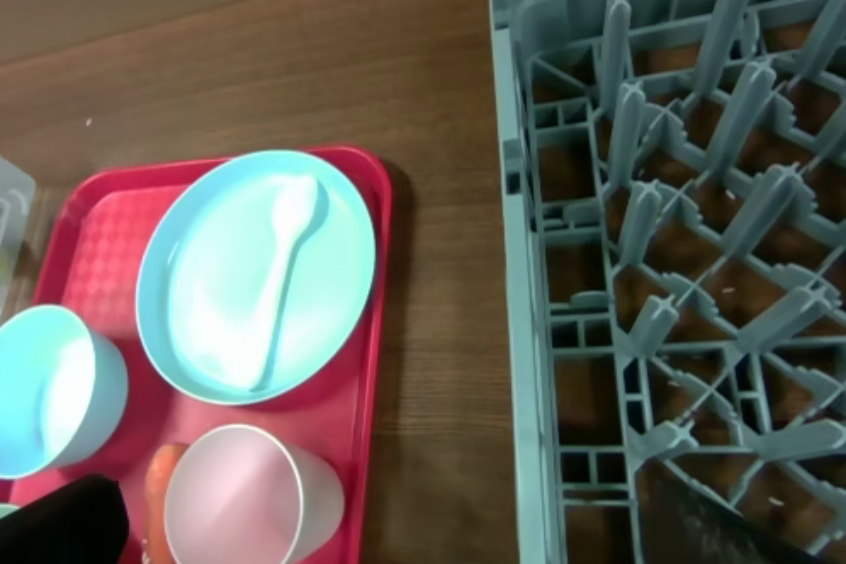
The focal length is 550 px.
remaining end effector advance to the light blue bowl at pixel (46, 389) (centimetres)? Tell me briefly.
I'd say 28.5 centimeters.

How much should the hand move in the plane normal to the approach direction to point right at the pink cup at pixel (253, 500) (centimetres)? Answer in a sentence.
Move the gripper 7.5 centimeters to the left and 17.1 centimeters down.

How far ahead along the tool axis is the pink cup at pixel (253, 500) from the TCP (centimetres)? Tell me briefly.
About 17.4 centimeters along the axis.

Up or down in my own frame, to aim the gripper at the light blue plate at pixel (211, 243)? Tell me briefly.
The gripper should go down.

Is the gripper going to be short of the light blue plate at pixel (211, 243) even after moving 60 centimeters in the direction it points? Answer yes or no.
no

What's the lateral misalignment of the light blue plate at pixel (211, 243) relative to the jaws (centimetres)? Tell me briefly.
12.8 centimeters to the left, roughly.

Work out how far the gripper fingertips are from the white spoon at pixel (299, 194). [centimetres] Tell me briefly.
32.5 centimeters from the fingertips.

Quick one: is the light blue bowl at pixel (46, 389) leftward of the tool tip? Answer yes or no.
yes

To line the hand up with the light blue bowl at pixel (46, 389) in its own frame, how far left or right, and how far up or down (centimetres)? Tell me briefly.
It's 26.0 centimeters to the left and 16.9 centimeters down.

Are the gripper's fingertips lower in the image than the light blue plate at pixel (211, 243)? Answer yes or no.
Yes.

